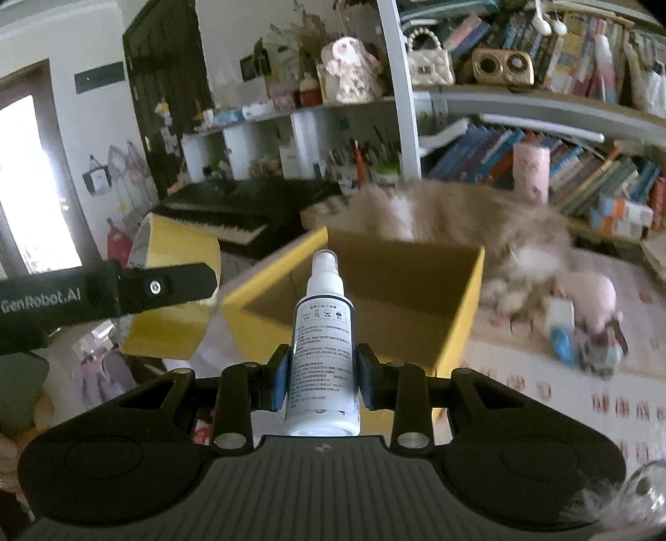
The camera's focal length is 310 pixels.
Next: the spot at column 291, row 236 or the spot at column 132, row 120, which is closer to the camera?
The spot at column 291, row 236 is nearer.

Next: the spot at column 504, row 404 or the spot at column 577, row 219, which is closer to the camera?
The spot at column 504, row 404 is nearer.

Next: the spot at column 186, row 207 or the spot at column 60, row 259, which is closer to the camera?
The spot at column 186, row 207 is nearer.

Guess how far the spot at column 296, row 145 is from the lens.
Somewhere near 1066mm.

